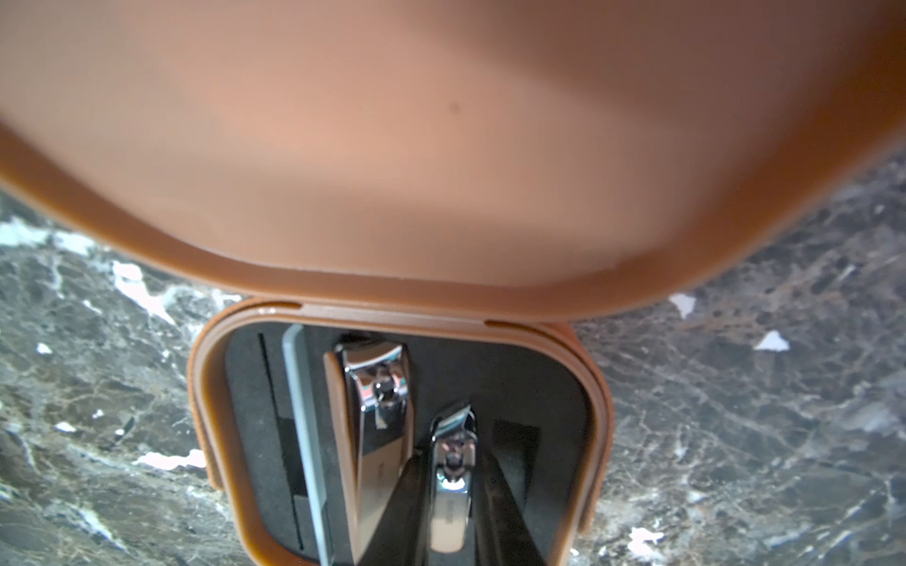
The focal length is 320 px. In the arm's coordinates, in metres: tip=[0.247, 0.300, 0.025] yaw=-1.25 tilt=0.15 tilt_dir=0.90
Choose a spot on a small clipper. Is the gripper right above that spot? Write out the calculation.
Small clipper: at (450, 484)
Going straight down, the gripper lands at: (450, 471)
Offset right in the picture ≈ 0.000 m
Offset up in the picture ≈ 0.004 m
Picture right, in the arm's axes = (cos(yaw), sin(yaw)) = (cos(-1.25), sin(-1.25)) = (0.315, -0.949)
Picture up, in the arm's axes = (-sin(yaw), cos(yaw)) = (0.949, 0.315)
Move = offset right × picture right + offset up × picture up = 0.000 × (0.315, -0.949) + 0.004 × (0.949, 0.315) = (0.004, 0.001) m
Goal = tip + move = (0.247, 0.300) + (0.004, 0.001) = (0.251, 0.301) m
Distance to move = √(0.004² + 0.001²) = 0.004 m
Lined up (within 0.02 m)? 0.004 < 0.02, so yes
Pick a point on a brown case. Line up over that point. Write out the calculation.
Brown case: at (600, 415)
Going straight down, the gripper lands at: (450, 471)
Offset right in the picture ≈ 0.036 m
Offset up in the picture ≈ 0.027 m
Picture right, in the arm's axes = (cos(yaw), sin(yaw)) = (cos(-1.25), sin(-1.25)) = (0.315, -0.949)
Picture up, in the arm's axes = (-sin(yaw), cos(yaw)) = (0.949, 0.315)
Move = offset right × picture right + offset up × picture up = 0.036 × (0.315, -0.949) + 0.027 × (0.949, 0.315) = (0.037, -0.026) m
Goal = tip + move = (0.247, 0.300) + (0.037, -0.026) = (0.284, 0.274) m
Distance to move = √(0.037² + (-0.026)²) = 0.045 m
Lined up to begin with (within 0.02 m)? 0.045 ≥ 0.02, so no
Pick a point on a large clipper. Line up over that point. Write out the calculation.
Large clipper: at (377, 422)
Going straight down, the gripper lands at: (450, 471)
Offset right in the picture ≈ -0.019 m
Offset up in the picture ≈ 0.022 m
Picture right, in the arm's axes = (cos(yaw), sin(yaw)) = (cos(-1.25), sin(-1.25)) = (0.315, -0.949)
Picture up, in the arm's axes = (-sin(yaw), cos(yaw)) = (0.949, 0.315)
Move = offset right × picture right + offset up × picture up = -0.019 × (0.315, -0.949) + 0.022 × (0.949, 0.315) = (0.015, 0.025) m
Goal = tip + move = (0.247, 0.300) + (0.015, 0.025) = (0.262, 0.325) m
Distance to move = √(0.015² + 0.025²) = 0.029 m
Lined up to begin with (within 0.02 m)? 0.029 ≥ 0.02, so no
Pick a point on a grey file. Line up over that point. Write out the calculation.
Grey file: at (304, 415)
Going straight down, the gripper lands at: (450, 471)
Offset right in the picture ≈ -0.041 m
Offset up in the picture ≈ 0.020 m
Picture right, in the arm's axes = (cos(yaw), sin(yaw)) = (cos(-1.25), sin(-1.25)) = (0.315, -0.949)
Picture up, in the arm's axes = (-sin(yaw), cos(yaw)) = (0.949, 0.315)
Move = offset right × picture right + offset up × picture up = -0.041 × (0.315, -0.949) + 0.020 × (0.949, 0.315) = (0.006, 0.045) m
Goal = tip + move = (0.247, 0.300) + (0.006, 0.045) = (0.253, 0.345) m
Distance to move = √(0.006² + 0.045²) = 0.045 m
Lined up to begin with (within 0.02 m)? 0.045 ≥ 0.02, so no
